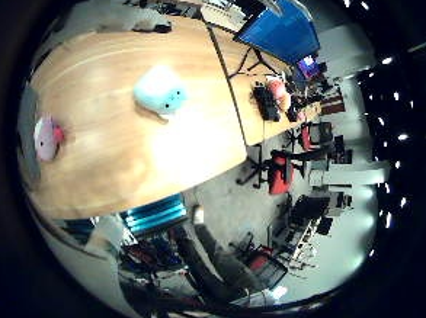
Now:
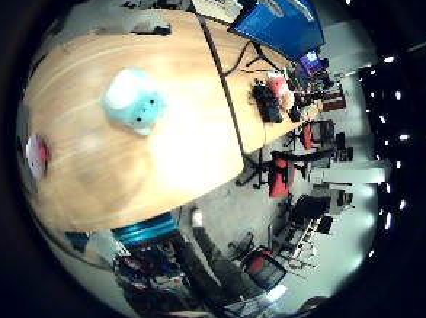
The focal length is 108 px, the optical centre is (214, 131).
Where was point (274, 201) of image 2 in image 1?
[273, 201]
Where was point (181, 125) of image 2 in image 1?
[195, 116]
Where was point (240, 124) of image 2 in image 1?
[242, 119]
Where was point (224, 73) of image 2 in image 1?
[229, 76]
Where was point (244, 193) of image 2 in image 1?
[245, 193]
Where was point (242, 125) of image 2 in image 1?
[244, 121]
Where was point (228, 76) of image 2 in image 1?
[232, 78]
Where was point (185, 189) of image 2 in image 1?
[197, 171]
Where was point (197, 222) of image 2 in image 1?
[198, 220]
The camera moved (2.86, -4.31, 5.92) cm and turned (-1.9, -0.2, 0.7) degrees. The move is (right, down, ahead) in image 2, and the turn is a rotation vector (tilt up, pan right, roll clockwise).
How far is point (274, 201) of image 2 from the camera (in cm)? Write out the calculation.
Same point in image 1: (273, 201)
Lens distortion: too large to triangulate
Depth ≈ 167.3 cm
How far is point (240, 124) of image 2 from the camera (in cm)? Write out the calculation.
Same point in image 1: (242, 119)
Lens distortion: small
Without the rotation = (242, 119) rotated by (1.9, 0.2, -0.7) degrees = (242, 115)
Parallax in y = 115 − 124 = -9 px, too small to triangulate
Depth ≈ 44.0 cm
